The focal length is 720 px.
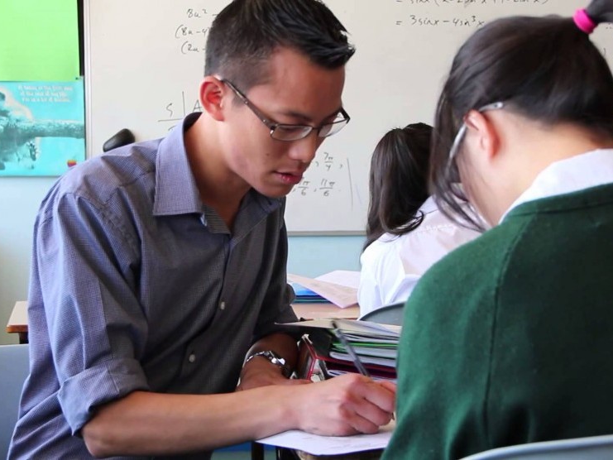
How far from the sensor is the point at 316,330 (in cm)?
134

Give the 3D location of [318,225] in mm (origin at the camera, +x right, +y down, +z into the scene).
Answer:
(58, -21, 3412)

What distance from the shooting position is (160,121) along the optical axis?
326 centimetres

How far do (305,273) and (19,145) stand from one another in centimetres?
142

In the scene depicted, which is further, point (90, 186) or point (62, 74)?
point (62, 74)

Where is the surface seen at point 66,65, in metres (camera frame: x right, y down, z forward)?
(-1.06, -0.72, 3.17)

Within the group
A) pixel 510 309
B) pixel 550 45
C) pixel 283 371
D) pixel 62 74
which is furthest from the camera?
pixel 62 74

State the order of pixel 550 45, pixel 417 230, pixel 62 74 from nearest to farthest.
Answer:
1. pixel 550 45
2. pixel 417 230
3. pixel 62 74

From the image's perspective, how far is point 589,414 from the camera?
2.14 feet

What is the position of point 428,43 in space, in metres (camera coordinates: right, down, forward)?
(0.58, -0.88, 3.42)

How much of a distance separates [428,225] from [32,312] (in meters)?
1.06

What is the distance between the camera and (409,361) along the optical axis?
728 mm

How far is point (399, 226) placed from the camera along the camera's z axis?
199cm

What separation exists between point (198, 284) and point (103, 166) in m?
0.26

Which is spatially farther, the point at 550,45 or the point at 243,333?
the point at 243,333

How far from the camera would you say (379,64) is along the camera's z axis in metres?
3.40

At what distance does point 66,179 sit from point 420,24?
2.56 meters

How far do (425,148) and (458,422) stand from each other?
1.51 meters

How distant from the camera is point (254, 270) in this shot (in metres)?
1.44

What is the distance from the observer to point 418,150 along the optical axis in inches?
82.4

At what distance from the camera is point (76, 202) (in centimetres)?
114

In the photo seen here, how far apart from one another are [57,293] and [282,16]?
59 centimetres

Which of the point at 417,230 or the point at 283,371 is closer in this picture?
the point at 283,371
